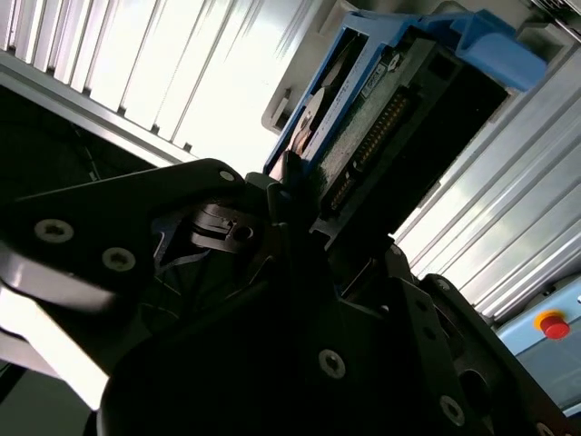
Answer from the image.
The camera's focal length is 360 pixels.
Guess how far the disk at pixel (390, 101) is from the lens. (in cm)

It's 10.5 centimeters away.

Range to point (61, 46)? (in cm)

I'd estimate 36.2 centimeters.

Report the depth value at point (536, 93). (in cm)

Depth: 36.3 centimeters.

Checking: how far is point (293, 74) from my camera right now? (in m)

About 0.357 meters.

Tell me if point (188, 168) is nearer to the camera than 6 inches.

yes

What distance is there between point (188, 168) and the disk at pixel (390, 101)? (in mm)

About 63 millimeters, straight-line.

